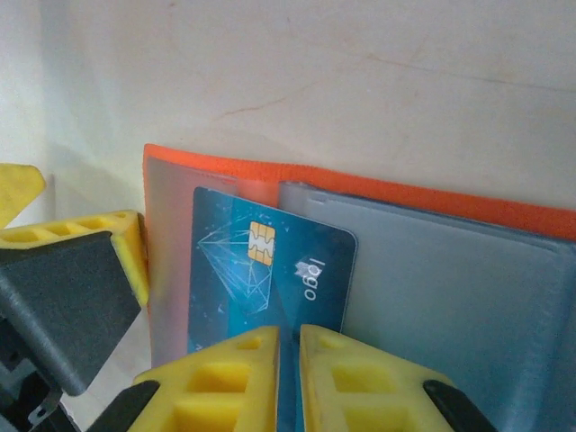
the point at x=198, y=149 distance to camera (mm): 125
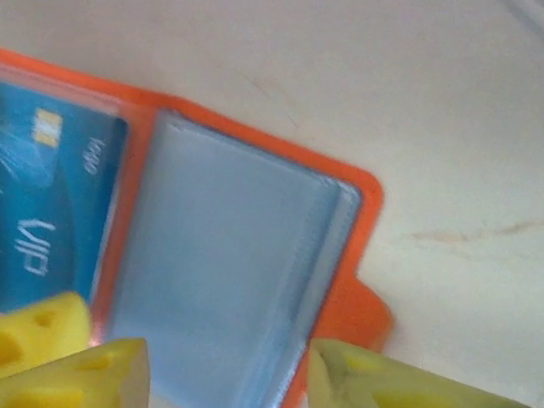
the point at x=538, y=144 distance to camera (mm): 119
